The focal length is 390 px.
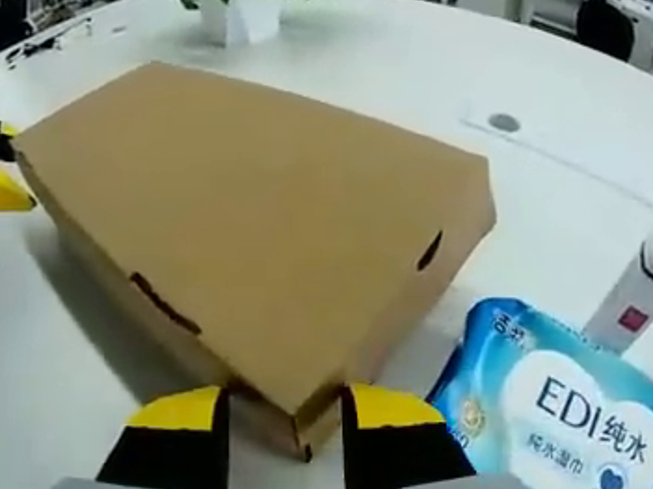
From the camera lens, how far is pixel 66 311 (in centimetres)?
22.5

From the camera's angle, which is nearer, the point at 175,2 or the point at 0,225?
the point at 0,225

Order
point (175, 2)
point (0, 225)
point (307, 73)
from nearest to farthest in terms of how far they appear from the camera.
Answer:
point (0, 225) < point (307, 73) < point (175, 2)

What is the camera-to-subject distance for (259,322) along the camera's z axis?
0.411 feet

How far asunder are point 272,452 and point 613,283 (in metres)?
0.260

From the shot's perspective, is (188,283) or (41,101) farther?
(41,101)

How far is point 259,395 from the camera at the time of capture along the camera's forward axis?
112 mm

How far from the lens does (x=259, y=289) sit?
0.134 m

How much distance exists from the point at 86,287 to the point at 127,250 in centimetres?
13.1

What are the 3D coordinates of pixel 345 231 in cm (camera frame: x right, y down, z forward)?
(0.7, -0.5, 15.1)

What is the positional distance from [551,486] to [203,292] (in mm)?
162

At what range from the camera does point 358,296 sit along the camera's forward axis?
131mm

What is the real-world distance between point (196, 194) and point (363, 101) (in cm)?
30.9

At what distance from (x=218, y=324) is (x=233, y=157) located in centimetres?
9.5

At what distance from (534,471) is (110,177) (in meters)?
0.247

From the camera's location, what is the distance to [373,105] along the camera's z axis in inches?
16.49

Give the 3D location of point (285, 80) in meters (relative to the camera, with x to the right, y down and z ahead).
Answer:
(-0.050, -0.212, 0.474)

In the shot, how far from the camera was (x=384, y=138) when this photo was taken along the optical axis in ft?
0.627

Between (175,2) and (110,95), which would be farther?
(175,2)

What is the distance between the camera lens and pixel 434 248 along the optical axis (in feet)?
0.486

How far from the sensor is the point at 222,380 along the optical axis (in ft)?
0.425

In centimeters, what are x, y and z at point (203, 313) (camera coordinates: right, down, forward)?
(-4.1, 2.4, 12.8)

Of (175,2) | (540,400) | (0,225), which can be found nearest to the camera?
(540,400)
